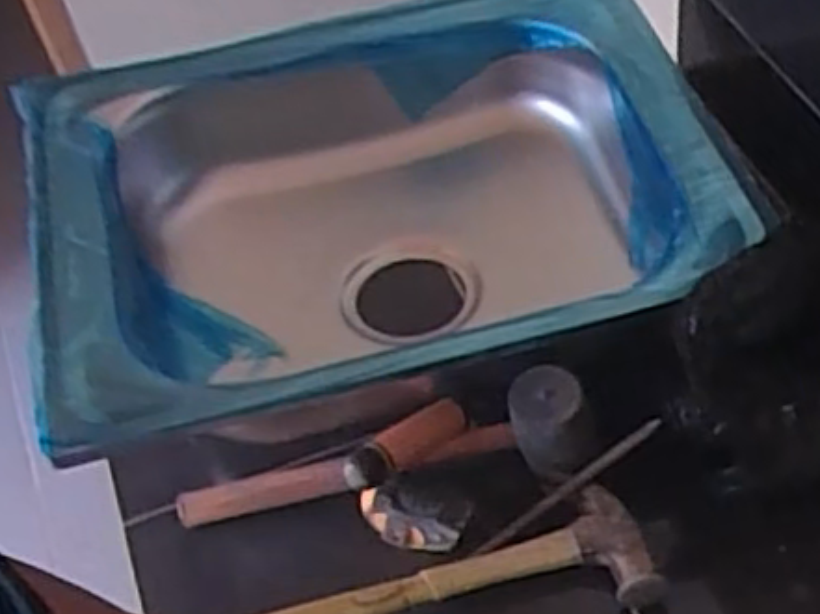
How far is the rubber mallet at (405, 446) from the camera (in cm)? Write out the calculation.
Endpoints: (176, 497), (594, 433)
Actual size ≈ 28.9 cm
Size in pixels = √((594 − 176)² + (497 − 433)²) = 423 px
Focal length ≈ 1120 px
Depth = focal length × actual size / size in pixels = 1120 × 28.9 / 423 = 76.5 cm
